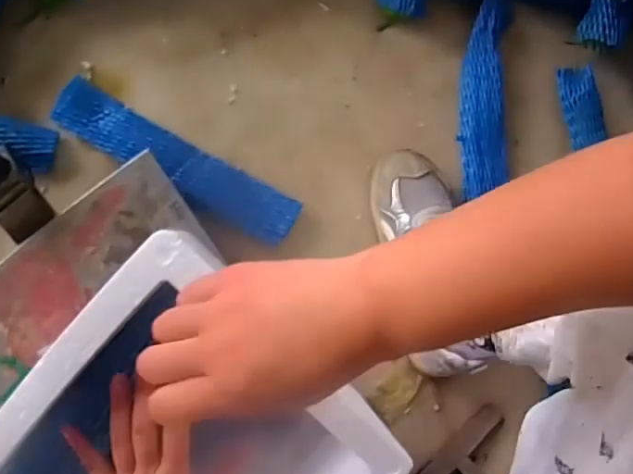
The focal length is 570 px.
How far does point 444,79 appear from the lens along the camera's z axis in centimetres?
60.7

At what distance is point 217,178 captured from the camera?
565 millimetres

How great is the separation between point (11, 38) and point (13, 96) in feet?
0.226

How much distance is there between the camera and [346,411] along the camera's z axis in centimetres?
36.0

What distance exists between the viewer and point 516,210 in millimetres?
225

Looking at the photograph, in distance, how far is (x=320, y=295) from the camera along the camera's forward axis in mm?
263

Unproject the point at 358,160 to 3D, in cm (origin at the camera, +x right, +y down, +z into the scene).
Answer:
(4.4, -8.2, 60.0)

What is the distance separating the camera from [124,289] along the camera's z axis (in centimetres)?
32.8

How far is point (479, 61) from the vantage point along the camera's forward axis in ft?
1.952

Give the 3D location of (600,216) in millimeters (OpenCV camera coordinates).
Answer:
(109, -11, 201)

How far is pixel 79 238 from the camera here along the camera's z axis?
0.491 meters

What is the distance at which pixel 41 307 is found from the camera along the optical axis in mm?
489

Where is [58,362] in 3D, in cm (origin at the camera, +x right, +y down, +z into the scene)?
(-16.2, 7.5, 32.6)
